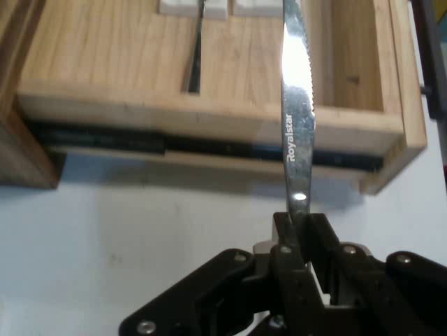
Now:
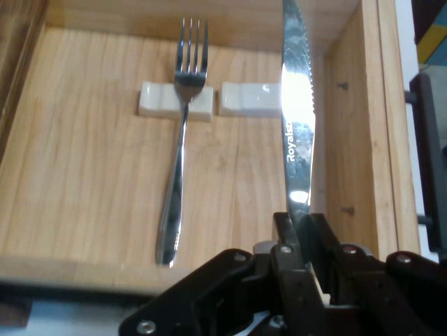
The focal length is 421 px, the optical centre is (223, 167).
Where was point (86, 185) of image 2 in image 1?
[112, 69]
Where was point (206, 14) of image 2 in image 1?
out of view
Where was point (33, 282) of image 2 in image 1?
[72, 104]
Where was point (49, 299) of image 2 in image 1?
[83, 139]
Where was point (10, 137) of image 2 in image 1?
[43, 28]
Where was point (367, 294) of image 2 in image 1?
on the gripper
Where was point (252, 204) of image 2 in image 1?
[264, 88]
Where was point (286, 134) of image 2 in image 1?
moved
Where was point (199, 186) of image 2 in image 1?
[215, 72]
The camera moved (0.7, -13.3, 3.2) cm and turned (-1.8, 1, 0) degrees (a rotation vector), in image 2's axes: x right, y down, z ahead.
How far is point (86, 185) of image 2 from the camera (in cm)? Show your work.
In image 1: (112, 69)
Lens distortion: small
Without the rotation = (112, 69) rotated by (1.8, -1, 0) degrees = (103, 54)
Shift in y = 54 - 185 = -131 px
Pixels from centre = 54 - 167 = -113 px
Depth = (focal length · move down - pixels from centre · move ahead) / shift = (421 · (-13.3) - (-113) · 3.2) / (-131) = (-5599.3 - (-361.6)) / (-131) = -5237.7 / (-131) = 40.0 cm
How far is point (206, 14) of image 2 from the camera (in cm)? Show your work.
In image 1: out of view, so can't triangulate
Estimated depth ≈ 44.1 cm
